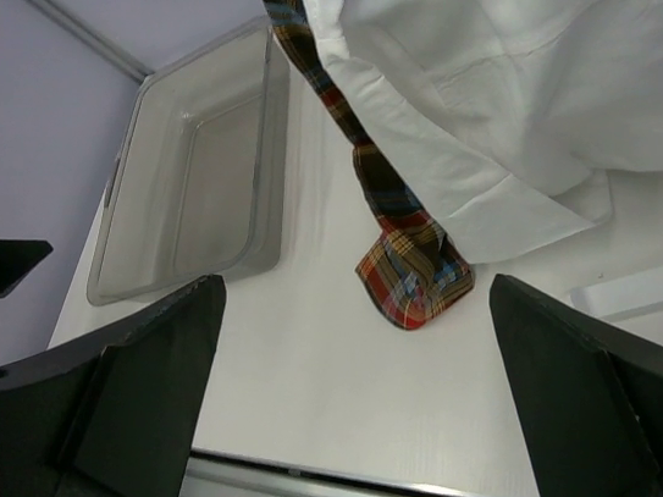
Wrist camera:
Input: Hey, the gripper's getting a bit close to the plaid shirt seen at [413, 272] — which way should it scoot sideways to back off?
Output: left
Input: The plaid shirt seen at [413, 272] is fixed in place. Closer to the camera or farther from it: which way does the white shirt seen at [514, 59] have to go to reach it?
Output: farther
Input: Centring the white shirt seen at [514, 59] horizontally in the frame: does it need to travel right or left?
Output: left
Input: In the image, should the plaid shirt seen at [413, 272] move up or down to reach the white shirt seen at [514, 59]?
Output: up
